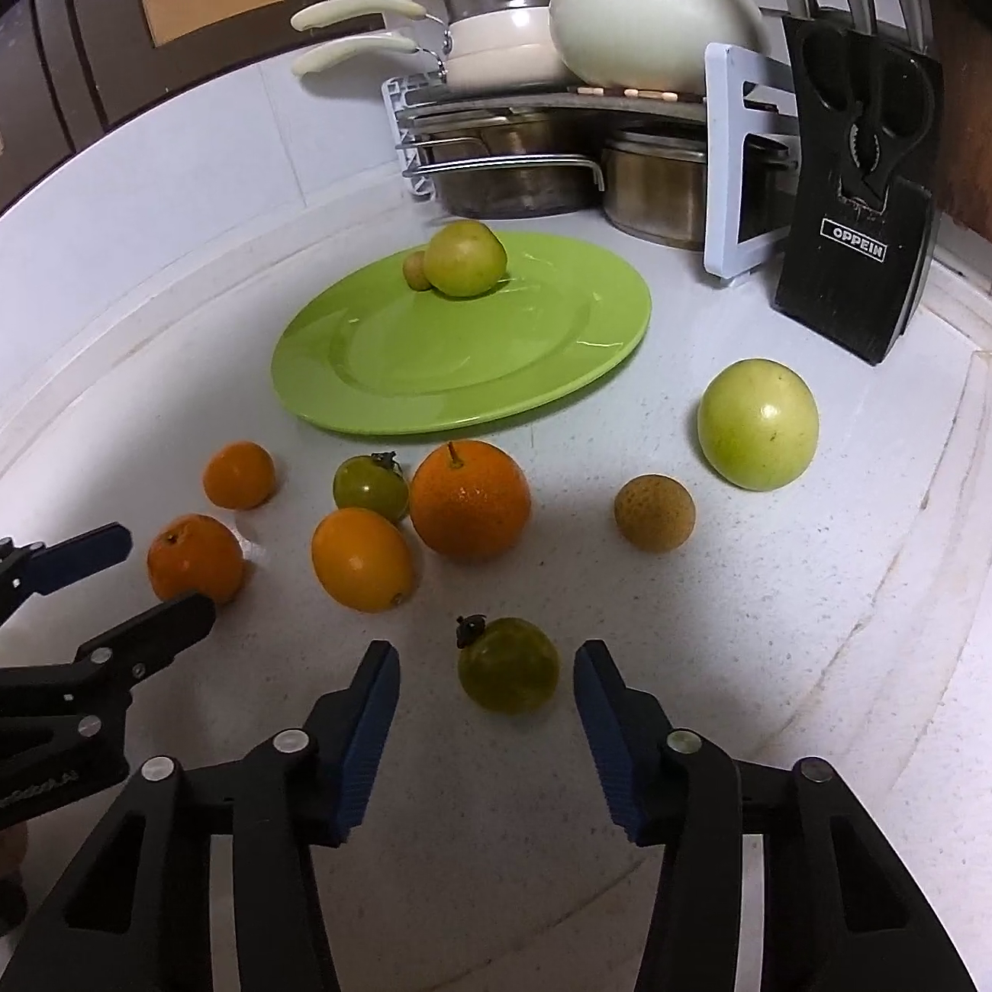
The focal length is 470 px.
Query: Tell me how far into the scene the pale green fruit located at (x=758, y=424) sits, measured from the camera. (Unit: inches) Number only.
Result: 5.4
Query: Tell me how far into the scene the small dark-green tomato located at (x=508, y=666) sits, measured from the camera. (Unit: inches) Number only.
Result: 4.7
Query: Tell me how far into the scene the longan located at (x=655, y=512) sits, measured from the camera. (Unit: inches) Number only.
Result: 5.6
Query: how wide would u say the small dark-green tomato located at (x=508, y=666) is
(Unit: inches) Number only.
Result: 1.1
